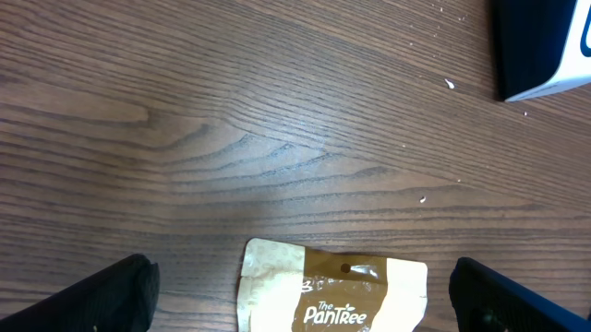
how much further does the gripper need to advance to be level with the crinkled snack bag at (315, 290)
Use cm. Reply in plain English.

8.5cm along the approach axis.

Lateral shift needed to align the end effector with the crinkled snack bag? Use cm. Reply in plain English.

Close to 1.4cm to the right.

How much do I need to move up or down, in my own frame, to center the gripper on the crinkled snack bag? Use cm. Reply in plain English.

It's 10.4cm down.

